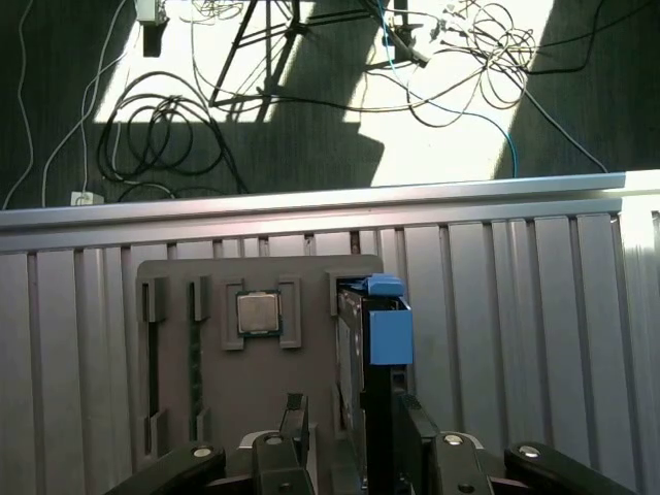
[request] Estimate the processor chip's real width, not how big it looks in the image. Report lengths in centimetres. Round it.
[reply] 3 centimeters
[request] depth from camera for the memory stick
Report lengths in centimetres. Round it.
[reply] 33 centimeters
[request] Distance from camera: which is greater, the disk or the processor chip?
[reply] the processor chip
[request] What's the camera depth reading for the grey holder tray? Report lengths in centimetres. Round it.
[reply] 34 centimeters
